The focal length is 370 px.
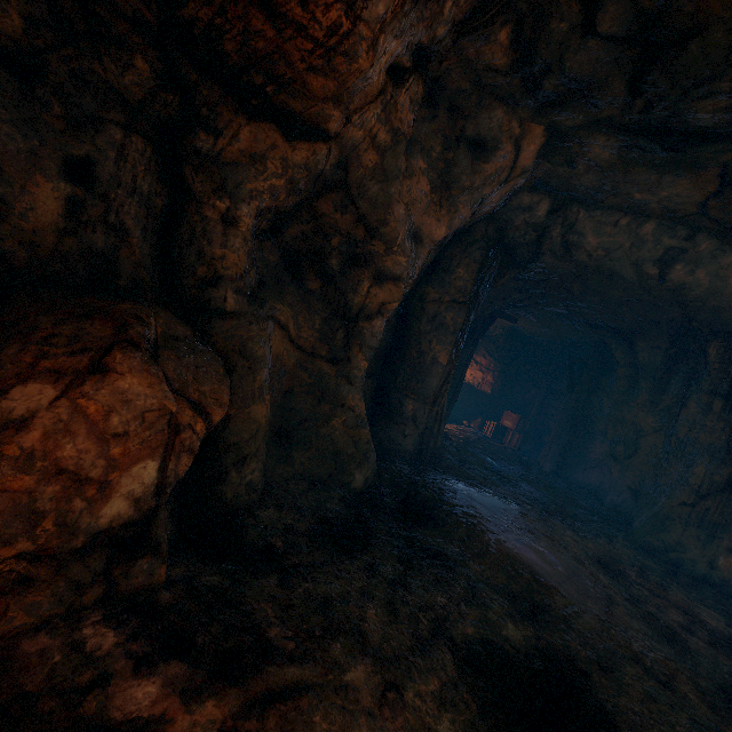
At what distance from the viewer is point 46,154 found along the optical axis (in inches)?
106

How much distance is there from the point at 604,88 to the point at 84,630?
549 centimetres

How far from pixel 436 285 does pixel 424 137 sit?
2.64 m

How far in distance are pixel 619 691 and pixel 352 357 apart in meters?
3.76

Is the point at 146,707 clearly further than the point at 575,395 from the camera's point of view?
No

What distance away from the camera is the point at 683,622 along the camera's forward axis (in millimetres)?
4227

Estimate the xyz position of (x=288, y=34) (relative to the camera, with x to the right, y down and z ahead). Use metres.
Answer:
(-0.49, -2.09, 2.31)

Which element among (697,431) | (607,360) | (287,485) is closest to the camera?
(287,485)

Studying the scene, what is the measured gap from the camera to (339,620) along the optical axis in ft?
7.23

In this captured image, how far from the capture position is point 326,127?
308 cm

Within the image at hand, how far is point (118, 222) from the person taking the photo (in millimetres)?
2961

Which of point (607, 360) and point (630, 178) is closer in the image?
point (630, 178)

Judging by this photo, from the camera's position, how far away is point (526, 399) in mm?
15719

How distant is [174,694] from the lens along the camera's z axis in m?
1.47

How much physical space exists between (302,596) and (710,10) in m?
4.76

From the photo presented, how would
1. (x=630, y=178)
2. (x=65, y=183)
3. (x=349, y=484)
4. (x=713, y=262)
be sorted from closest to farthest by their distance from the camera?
(x=65, y=183) < (x=349, y=484) < (x=630, y=178) < (x=713, y=262)

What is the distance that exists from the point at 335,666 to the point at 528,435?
49.6 ft

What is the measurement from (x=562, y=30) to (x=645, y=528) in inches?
316

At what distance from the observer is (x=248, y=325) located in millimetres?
3400

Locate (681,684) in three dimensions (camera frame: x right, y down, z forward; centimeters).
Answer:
(252, 254, 292)

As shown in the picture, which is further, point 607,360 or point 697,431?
point 607,360

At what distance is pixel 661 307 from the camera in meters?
7.26

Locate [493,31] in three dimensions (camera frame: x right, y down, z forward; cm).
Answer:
(110, -289, 316)
